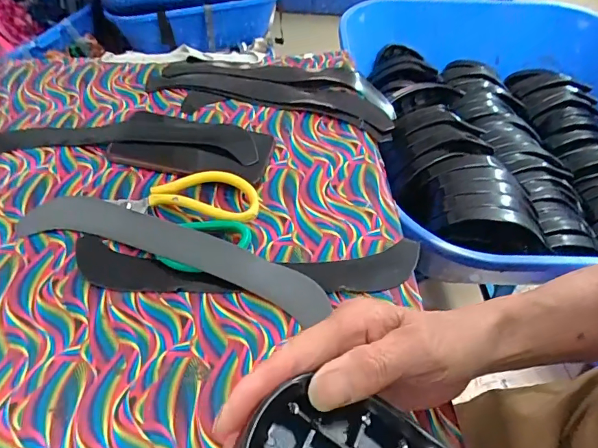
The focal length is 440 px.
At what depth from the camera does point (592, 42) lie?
896mm

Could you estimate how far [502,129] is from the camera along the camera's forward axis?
2.460 feet

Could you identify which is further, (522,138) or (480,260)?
(522,138)

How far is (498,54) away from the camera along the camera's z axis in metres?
0.921

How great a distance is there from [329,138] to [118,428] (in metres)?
0.344

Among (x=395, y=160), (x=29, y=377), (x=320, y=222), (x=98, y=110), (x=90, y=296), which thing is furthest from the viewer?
(x=395, y=160)

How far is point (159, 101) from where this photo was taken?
532 mm

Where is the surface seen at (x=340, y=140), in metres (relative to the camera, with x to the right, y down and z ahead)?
(0.046, -0.094, 0.497)

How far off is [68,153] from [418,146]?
0.410 meters

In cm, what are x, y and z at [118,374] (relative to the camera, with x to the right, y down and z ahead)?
(-13.1, 10.9, 32.1)

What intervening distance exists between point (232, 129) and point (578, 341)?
14.48 inches

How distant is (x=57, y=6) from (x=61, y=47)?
208mm

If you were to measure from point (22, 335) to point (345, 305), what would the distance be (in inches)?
10.24

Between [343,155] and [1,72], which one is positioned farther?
[1,72]

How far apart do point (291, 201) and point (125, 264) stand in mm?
162

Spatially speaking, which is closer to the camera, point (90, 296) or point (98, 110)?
point (90, 296)

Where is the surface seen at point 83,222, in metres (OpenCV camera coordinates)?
(-0.195, -0.001, 0.402)

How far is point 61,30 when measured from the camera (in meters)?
1.593

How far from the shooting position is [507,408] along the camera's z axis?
395 millimetres

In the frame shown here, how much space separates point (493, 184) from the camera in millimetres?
524

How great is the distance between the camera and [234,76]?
0.573 meters

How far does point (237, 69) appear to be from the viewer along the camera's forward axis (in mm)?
586

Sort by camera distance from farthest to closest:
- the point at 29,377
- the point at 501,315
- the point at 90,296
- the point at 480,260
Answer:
the point at 480,260 > the point at 90,296 > the point at 29,377 > the point at 501,315
